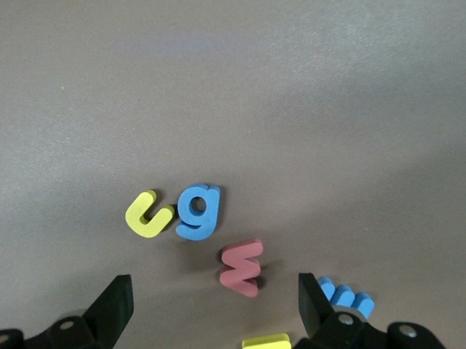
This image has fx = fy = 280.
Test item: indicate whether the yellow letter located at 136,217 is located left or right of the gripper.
left
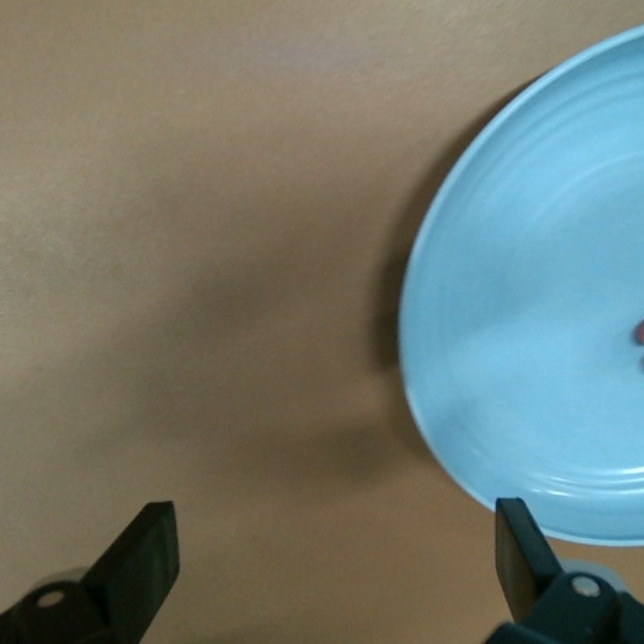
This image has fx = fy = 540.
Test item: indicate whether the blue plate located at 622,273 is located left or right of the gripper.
right
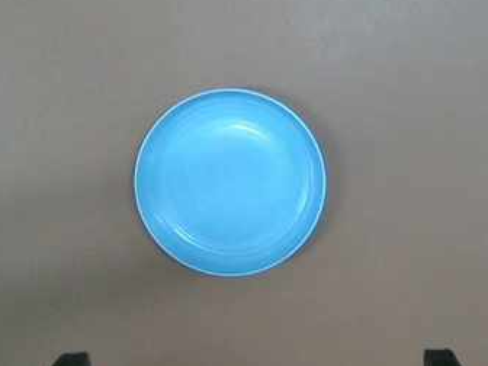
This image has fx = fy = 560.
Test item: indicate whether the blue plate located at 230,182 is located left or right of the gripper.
left
